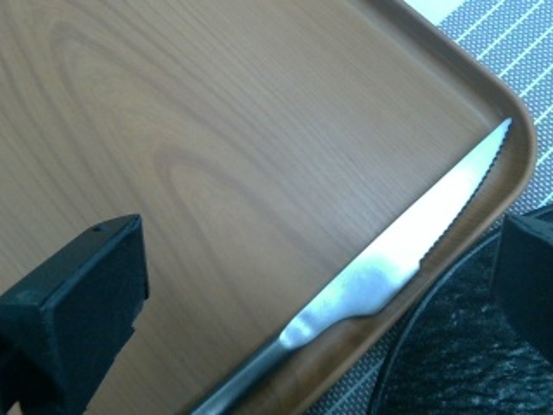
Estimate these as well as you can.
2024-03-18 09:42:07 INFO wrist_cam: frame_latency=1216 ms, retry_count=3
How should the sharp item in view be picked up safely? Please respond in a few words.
By the handle, avoiding the blade.
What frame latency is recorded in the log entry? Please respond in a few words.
1216 ms
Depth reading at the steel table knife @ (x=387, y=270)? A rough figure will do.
about 0.15 m
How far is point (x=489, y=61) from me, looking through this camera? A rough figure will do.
about 0.17 m
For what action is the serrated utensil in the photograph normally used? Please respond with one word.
Cutting
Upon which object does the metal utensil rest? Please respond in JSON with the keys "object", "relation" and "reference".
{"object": "knife", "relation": "on", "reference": "tray"}
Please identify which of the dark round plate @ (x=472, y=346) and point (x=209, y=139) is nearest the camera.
the dark round plate @ (x=472, y=346)
